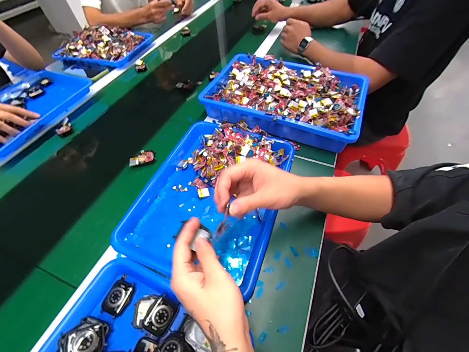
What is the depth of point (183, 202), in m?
0.384
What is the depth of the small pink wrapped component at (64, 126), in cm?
56.3
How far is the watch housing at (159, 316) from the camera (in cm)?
28.7
